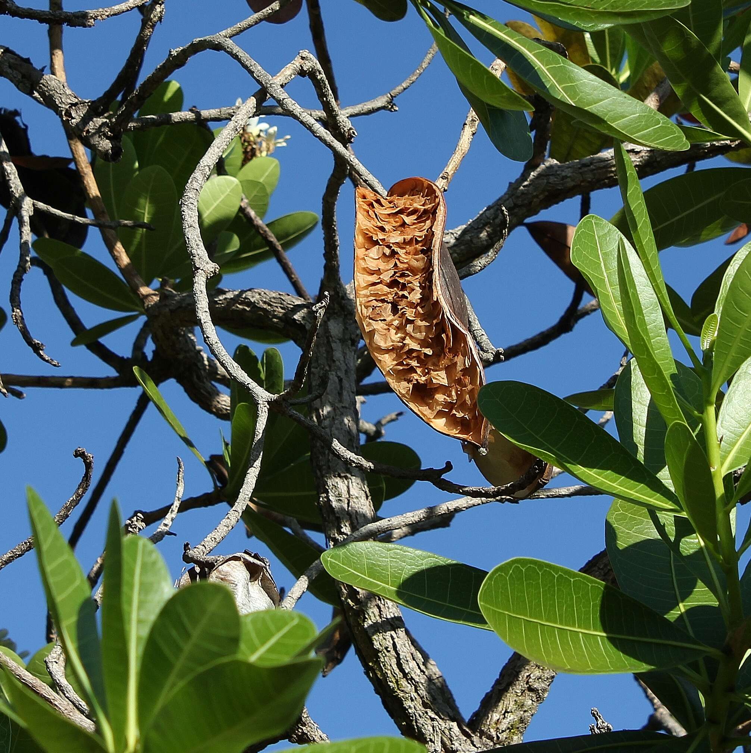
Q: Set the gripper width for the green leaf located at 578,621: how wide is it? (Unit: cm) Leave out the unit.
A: 4.3
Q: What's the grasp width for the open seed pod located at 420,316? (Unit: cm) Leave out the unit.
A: 5.3
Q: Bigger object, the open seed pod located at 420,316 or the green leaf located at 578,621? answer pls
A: open seed pod
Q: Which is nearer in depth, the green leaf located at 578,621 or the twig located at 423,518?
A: green leaf
